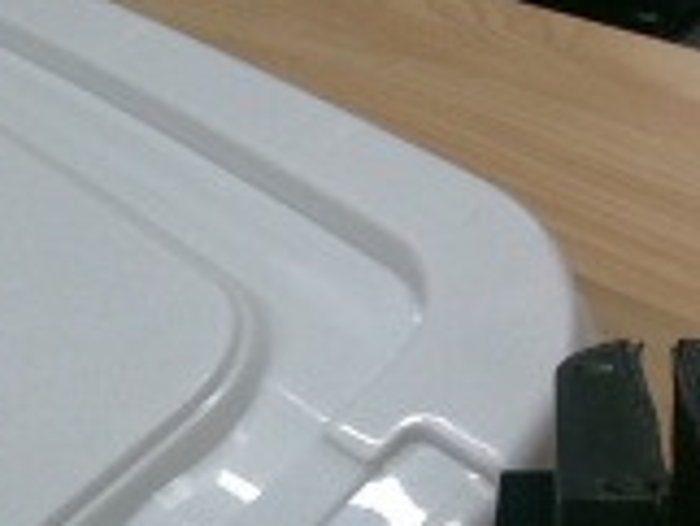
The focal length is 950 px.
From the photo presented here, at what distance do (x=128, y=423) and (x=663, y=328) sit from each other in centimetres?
18.3

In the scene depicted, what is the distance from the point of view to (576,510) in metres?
0.072

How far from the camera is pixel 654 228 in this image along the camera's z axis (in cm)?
31.5

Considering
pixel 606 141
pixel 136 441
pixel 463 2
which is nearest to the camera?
pixel 136 441

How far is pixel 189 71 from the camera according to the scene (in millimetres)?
208

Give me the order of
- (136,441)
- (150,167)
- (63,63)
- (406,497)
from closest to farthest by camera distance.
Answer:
1. (406,497)
2. (136,441)
3. (150,167)
4. (63,63)

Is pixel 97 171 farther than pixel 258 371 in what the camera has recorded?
Yes

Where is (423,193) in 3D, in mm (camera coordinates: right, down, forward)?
(13, -12, 168)

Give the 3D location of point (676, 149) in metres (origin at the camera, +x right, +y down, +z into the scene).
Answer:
(0.121, -0.043, 0.342)

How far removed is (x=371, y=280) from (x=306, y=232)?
0.018 meters

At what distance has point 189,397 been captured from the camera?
147 millimetres

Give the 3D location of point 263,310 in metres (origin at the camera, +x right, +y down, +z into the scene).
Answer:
(-0.014, 0.008, 0.166)

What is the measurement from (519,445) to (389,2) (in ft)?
1.361

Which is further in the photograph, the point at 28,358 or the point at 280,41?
the point at 280,41

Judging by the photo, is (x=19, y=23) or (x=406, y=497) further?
(x=19, y=23)

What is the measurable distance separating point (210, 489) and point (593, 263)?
0.661ft

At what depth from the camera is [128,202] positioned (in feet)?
0.636

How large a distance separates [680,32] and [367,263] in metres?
1.529

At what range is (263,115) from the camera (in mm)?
192

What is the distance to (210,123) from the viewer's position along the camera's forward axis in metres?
0.192

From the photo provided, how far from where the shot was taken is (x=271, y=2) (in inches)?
20.27

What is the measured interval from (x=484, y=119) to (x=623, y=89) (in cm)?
5.8

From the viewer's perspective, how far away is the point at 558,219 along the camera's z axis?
0.332 metres
